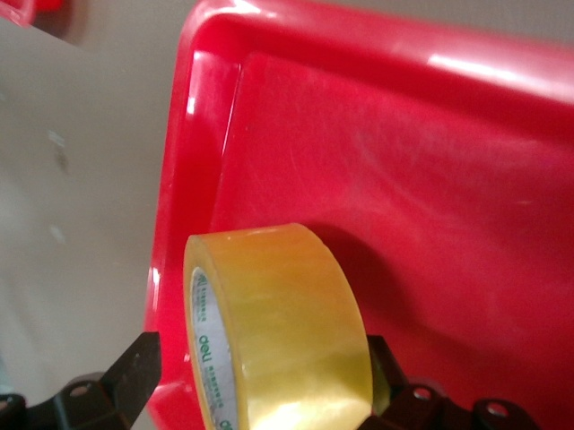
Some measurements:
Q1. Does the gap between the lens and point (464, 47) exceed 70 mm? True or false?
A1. true

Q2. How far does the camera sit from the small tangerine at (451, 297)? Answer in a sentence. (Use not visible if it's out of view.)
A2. not visible

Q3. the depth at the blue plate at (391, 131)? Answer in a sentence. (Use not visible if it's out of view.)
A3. not visible

